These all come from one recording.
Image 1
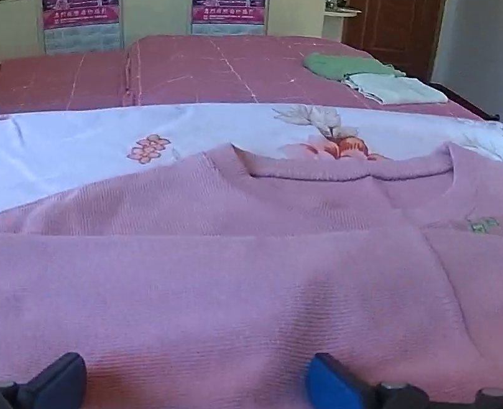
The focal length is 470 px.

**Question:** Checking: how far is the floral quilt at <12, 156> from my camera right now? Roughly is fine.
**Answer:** The depth is 27 cm.

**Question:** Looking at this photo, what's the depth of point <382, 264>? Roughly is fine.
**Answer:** Roughly 20 cm from the viewpoint.

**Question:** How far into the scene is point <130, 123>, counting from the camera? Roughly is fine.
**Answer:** Approximately 32 cm.

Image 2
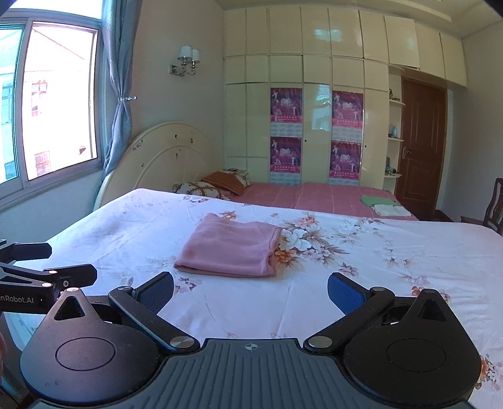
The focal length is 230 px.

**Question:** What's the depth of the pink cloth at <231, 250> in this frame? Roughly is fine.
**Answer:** That's 60 cm.

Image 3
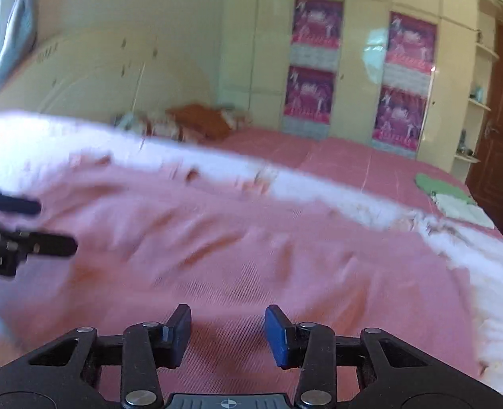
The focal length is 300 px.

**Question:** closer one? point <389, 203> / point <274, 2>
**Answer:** Going with point <389, 203>.

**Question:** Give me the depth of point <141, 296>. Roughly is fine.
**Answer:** 16 cm from the camera.

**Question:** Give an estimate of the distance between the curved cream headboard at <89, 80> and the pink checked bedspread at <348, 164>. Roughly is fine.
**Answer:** Estimated: 130 cm.

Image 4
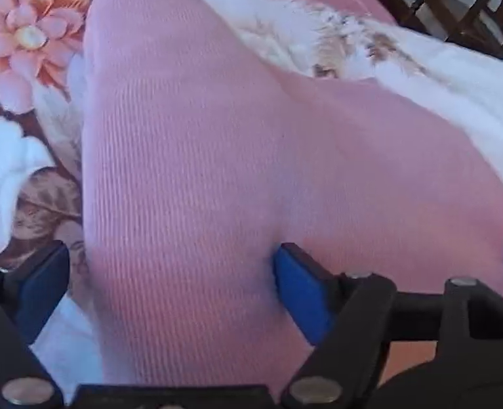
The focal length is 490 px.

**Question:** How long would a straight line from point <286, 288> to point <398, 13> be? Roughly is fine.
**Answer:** About 288 cm.

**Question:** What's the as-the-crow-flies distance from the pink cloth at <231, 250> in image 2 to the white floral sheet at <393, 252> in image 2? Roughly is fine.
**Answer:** They're about 47 cm apart.

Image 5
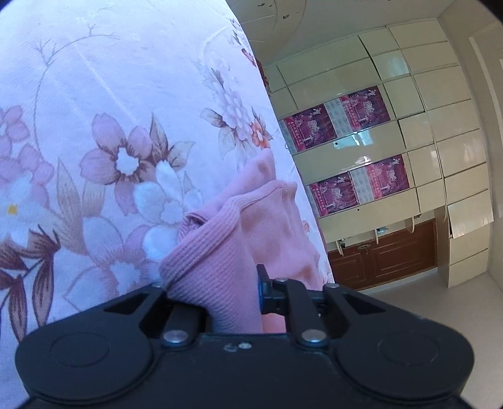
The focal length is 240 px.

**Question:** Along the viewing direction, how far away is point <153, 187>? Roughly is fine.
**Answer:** Somewhere near 12 cm.

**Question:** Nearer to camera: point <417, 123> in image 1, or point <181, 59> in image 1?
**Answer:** It's point <417, 123> in image 1.

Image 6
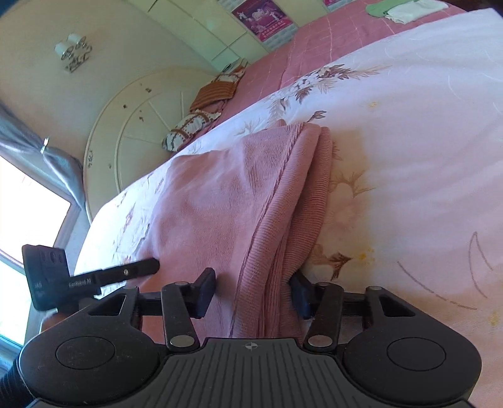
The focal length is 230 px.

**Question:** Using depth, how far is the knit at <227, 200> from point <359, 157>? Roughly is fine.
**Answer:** Just about 10 cm.

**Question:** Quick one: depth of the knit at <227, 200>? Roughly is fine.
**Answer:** That's 17 cm.

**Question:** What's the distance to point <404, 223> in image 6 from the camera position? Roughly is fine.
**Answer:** It's about 11 cm away.

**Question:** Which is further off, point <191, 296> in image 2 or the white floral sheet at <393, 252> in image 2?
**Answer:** The white floral sheet at <393, 252> in image 2 is more distant.

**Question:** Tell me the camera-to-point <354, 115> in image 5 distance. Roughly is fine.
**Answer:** About 201 cm from the camera.

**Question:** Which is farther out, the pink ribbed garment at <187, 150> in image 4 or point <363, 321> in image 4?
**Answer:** I'd go with the pink ribbed garment at <187, 150> in image 4.

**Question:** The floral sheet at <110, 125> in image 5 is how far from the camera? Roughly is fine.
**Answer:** Approximately 9 cm.

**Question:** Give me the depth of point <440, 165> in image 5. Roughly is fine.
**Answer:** Approximately 183 cm.

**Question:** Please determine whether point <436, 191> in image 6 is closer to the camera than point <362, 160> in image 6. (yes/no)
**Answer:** yes

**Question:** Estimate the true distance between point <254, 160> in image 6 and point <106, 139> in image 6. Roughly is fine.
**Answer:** Close to 150 cm.

